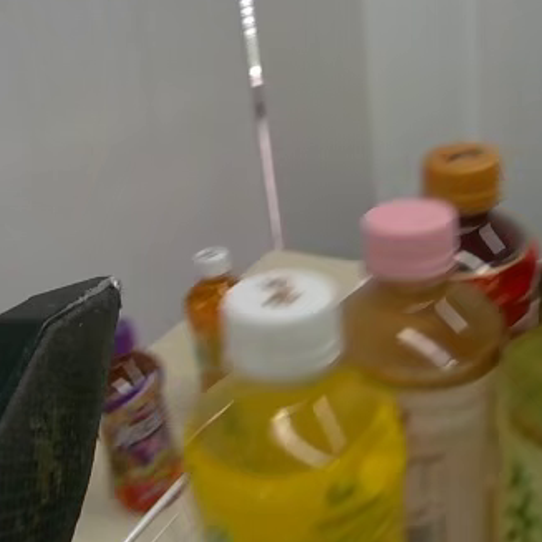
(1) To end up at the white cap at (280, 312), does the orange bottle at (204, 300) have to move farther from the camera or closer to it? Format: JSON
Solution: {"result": "closer"}
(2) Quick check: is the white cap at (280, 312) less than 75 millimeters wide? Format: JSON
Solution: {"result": true}
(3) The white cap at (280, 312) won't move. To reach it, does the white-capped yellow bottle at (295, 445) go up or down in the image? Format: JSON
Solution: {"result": "up"}
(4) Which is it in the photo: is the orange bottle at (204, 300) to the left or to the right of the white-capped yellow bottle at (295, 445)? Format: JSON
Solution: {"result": "left"}
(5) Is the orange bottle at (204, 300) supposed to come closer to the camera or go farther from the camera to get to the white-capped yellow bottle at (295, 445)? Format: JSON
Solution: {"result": "closer"}
